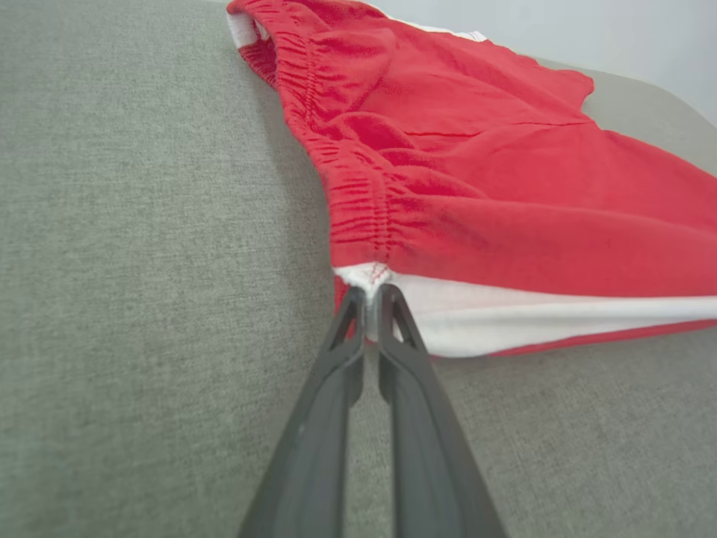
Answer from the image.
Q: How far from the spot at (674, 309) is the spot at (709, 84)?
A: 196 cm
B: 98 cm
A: B
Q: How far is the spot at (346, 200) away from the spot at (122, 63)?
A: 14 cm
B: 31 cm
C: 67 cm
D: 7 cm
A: A
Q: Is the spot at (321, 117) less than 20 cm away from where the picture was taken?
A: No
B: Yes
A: B
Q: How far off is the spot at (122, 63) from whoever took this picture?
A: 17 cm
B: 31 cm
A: A
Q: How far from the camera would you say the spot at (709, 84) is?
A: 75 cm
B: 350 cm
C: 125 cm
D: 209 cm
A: A
